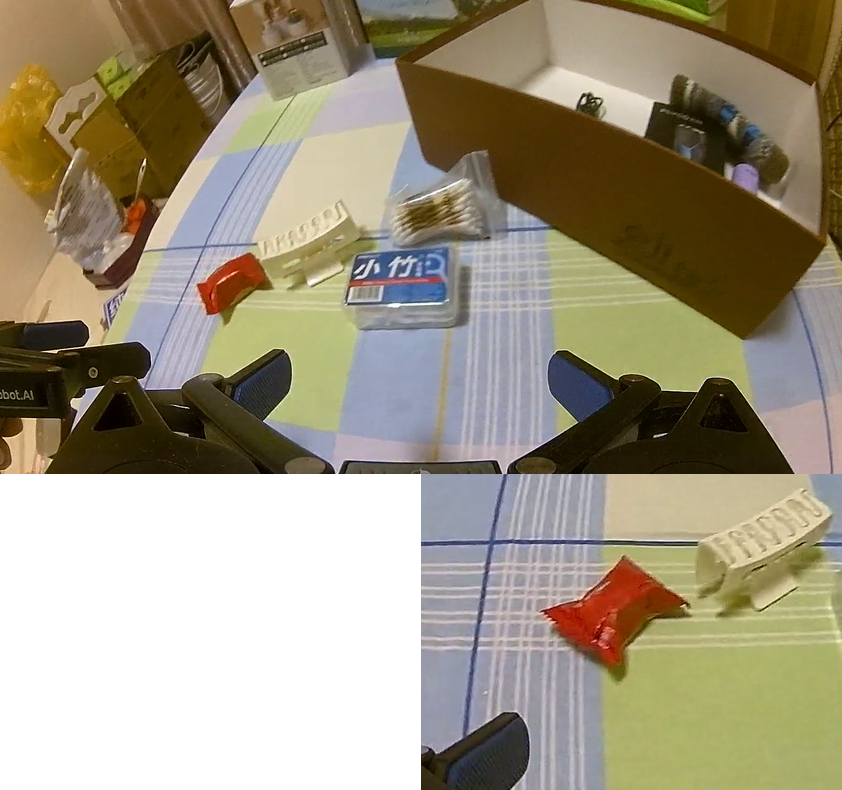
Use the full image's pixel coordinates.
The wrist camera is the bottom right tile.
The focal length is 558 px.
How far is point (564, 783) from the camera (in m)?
0.257
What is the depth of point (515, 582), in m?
0.322
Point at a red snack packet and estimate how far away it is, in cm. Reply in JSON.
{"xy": [613, 611], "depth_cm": 28.6}
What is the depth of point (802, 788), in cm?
26.9
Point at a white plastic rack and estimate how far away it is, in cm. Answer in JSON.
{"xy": [763, 550], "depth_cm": 30.8}
